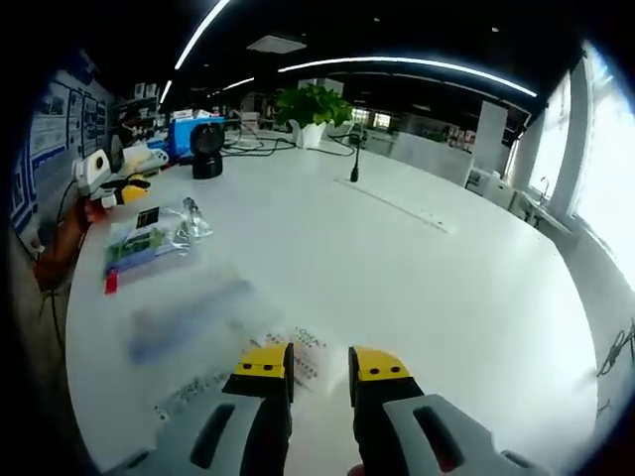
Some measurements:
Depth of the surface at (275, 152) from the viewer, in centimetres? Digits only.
71.7
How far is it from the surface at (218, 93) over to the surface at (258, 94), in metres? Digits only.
1.263
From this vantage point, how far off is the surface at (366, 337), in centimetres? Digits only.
15.6
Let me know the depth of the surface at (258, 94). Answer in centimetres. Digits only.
438.6
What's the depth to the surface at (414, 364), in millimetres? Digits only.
135
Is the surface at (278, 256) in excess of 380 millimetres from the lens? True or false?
False
